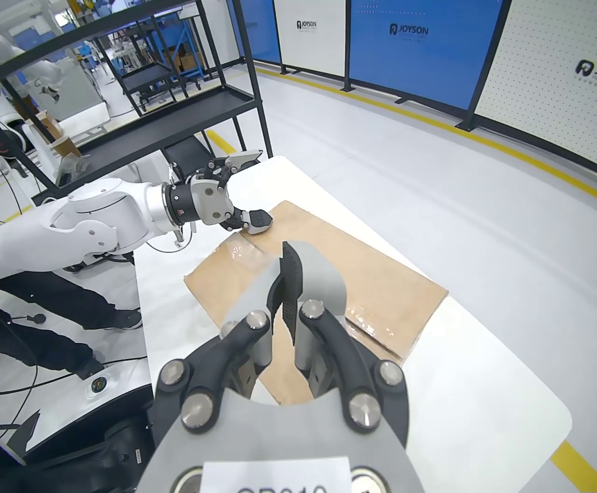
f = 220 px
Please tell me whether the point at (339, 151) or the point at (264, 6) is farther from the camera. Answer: point at (264, 6)
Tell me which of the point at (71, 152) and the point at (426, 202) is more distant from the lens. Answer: point at (426, 202)
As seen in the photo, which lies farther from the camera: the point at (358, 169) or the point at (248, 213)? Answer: point at (358, 169)
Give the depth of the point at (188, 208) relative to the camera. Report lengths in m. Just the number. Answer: 0.34
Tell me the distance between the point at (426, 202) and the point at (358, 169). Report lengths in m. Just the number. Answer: 0.48
